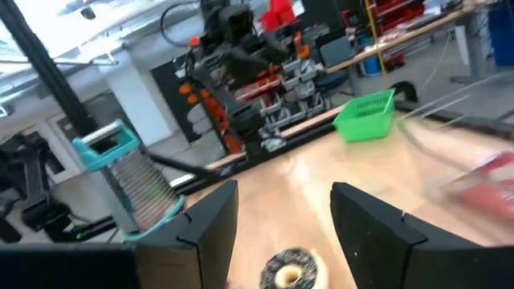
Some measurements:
(1) What would it take, sideways and vertically, for the arm to point at the chocolate donut seen at (287, 269), in cm? Positive means left and up.
Solution: -2.3, -18.8
(2) How far must you still advance to be level with the chocolate donut seen at (287, 269), in cm?
Solution: 13.8
